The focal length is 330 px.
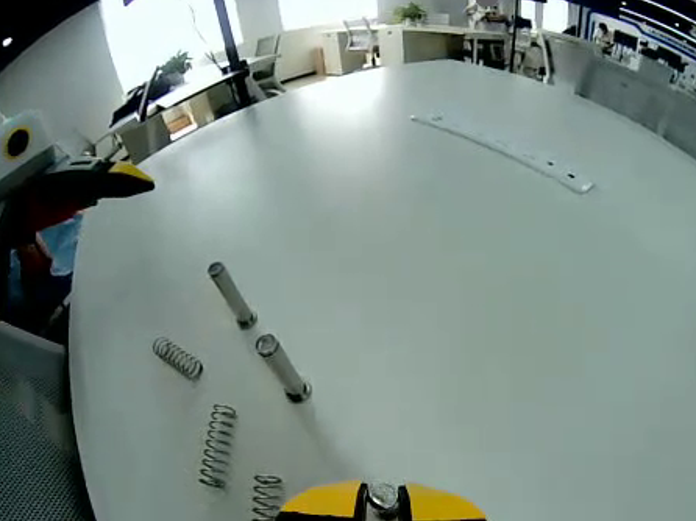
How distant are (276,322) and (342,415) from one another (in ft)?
0.29

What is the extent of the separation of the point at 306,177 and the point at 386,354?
0.26 meters

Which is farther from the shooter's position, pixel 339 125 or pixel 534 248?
pixel 339 125

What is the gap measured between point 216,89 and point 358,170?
8.200 feet

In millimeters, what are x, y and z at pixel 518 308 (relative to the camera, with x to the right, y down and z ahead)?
(125, 31, 218)

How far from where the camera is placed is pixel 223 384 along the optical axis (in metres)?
0.21

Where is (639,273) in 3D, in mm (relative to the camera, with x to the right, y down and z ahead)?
(272, -5, 226)

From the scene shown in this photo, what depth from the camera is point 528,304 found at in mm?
219

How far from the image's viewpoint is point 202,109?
2607 millimetres

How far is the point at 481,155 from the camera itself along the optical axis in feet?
1.30

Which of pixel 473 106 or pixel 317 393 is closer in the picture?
pixel 317 393

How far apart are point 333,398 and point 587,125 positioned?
694 millimetres

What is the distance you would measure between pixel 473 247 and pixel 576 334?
113 mm

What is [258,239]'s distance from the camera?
0.32m

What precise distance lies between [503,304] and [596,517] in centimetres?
16.2

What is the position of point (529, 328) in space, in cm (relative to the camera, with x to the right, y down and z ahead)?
(12.8, 4.3, 20.4)

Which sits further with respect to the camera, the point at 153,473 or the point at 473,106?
the point at 473,106

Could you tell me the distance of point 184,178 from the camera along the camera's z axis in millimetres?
482

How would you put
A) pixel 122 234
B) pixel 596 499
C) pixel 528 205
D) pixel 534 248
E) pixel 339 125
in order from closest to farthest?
1. pixel 596 499
2. pixel 534 248
3. pixel 528 205
4. pixel 122 234
5. pixel 339 125

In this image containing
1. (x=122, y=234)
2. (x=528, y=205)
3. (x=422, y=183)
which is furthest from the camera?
(x=122, y=234)

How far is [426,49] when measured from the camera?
3279mm

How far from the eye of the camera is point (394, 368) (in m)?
0.20

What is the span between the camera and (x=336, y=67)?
4.05 meters
